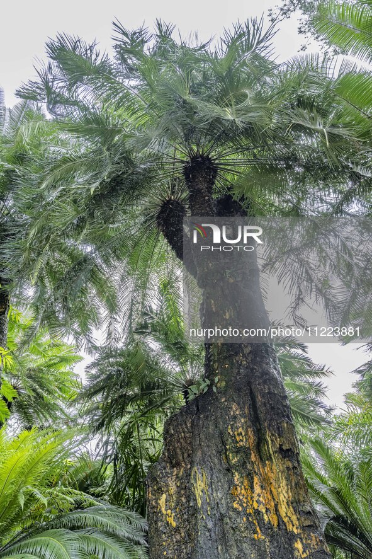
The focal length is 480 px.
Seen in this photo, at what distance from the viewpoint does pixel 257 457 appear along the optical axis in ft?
15.7

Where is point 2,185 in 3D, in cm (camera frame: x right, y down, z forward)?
(-304, -155, 802)

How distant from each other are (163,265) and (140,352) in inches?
72.4

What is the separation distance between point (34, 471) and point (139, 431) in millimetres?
2072

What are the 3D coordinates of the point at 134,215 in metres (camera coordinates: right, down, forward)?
(-0.79, -0.98, 7.46)

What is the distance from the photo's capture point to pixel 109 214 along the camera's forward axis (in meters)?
6.56

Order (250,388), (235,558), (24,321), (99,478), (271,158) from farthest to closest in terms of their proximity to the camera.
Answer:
(24,321) > (99,478) > (271,158) > (250,388) > (235,558)

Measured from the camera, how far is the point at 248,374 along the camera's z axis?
537cm

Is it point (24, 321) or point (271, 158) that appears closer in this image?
point (271, 158)

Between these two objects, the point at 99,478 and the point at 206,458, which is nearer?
the point at 206,458

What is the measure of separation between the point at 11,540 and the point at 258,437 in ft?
10.5

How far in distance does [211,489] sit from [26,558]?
6.23ft

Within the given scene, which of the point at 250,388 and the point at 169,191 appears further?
the point at 169,191

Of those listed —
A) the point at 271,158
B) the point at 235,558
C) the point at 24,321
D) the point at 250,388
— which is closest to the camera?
the point at 235,558

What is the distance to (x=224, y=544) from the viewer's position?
4.36m

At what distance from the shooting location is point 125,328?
770 cm

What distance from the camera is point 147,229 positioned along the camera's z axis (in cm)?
774

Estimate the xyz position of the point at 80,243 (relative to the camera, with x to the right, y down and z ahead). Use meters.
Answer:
(-1.64, -0.56, 7.54)

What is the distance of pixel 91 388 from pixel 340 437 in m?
3.96

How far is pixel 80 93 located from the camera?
5.97 metres

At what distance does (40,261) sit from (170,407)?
2.95 metres

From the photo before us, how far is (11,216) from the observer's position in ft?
27.2

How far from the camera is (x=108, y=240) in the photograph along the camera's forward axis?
7.57m
